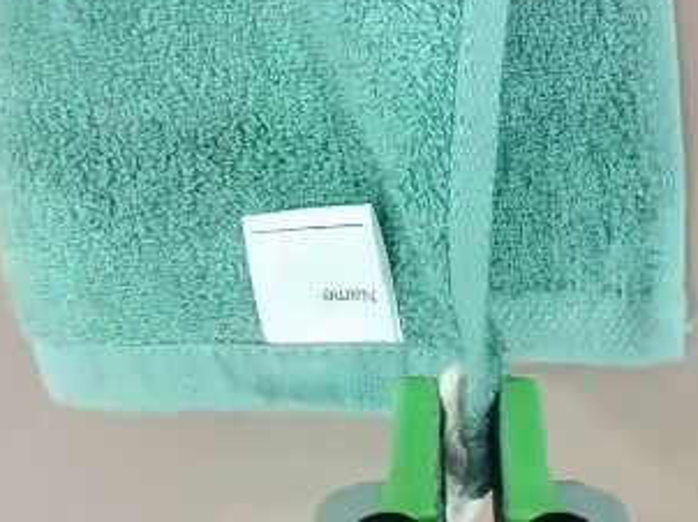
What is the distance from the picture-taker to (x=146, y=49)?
0.201 metres

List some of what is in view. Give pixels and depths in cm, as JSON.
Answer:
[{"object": "white label", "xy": [324, 273], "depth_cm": 20.5}]

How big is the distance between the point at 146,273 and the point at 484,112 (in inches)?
4.09

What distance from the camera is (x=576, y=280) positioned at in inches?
7.45

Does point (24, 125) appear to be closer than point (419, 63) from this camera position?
No

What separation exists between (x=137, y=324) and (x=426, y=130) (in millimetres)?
104

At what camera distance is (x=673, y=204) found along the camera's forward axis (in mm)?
174

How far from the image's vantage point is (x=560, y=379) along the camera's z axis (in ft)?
0.661

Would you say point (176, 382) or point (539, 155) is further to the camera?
point (176, 382)

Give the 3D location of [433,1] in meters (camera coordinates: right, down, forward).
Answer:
(0.017, -0.056, 0.173)

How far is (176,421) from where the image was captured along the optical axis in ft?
0.817

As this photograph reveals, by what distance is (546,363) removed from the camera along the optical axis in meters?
0.201

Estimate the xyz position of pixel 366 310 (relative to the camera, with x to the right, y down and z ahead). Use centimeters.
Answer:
(0.4, 1.2, 20.5)

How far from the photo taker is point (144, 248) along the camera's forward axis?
223 mm

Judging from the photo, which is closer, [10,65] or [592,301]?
[592,301]

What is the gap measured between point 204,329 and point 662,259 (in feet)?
0.396

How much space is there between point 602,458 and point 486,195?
7.7 cm

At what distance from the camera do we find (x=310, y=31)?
0.185 meters
